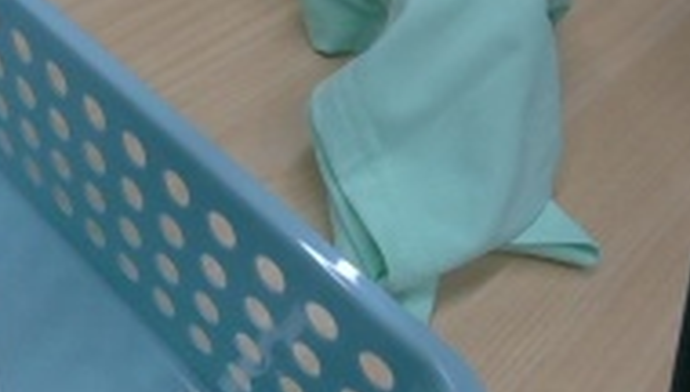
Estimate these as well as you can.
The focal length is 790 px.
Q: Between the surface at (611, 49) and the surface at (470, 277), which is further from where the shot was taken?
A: surface at (611, 49)
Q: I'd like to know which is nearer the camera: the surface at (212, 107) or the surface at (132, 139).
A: surface at (132, 139)
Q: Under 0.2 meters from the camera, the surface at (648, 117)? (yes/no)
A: No
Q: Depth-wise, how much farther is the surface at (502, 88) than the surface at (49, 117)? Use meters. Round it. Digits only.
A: 0.05
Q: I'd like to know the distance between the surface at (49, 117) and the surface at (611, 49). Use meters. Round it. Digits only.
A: 0.26
